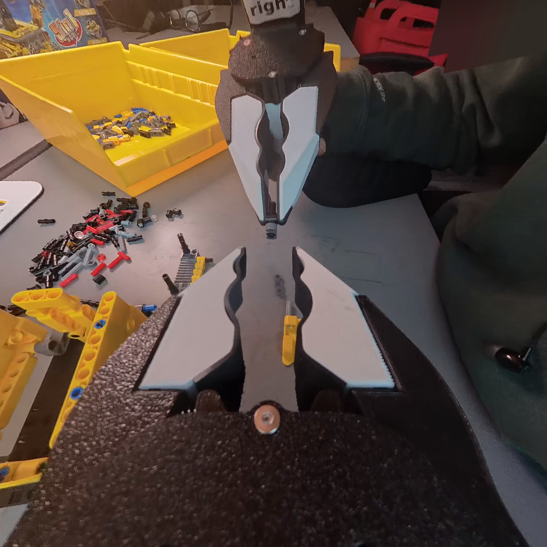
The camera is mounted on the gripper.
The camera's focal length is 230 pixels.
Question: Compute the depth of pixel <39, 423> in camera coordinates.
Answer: 13.3cm

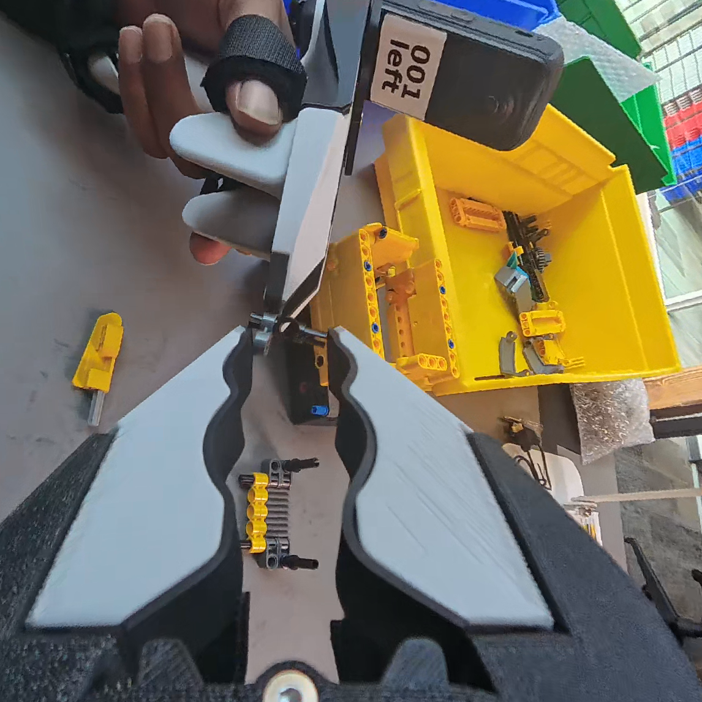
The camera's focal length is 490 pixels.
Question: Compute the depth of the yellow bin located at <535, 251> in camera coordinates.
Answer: 55.5cm

